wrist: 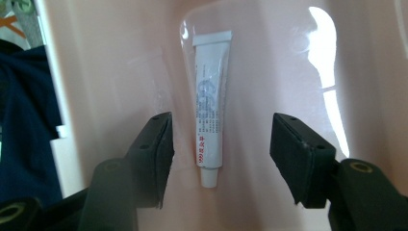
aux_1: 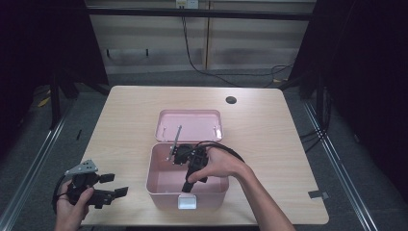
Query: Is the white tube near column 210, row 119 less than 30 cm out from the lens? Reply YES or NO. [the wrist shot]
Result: YES
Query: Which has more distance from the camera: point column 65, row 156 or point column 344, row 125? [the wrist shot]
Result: Point column 344, row 125
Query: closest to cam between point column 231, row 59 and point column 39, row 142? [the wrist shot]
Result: Point column 231, row 59
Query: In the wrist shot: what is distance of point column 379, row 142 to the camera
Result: 15.6 cm
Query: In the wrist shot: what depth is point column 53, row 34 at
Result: 7.2 cm
